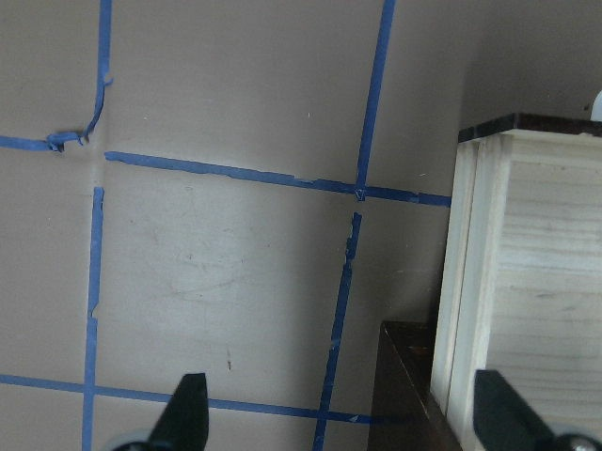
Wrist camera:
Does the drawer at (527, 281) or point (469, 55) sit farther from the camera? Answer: point (469, 55)
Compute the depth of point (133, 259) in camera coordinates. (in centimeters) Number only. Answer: 41.6
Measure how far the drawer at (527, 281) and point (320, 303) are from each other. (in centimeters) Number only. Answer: 19.0
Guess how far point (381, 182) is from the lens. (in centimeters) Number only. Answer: 40.8
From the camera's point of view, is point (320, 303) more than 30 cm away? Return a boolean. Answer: true
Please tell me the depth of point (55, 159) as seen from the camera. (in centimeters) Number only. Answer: 39.6
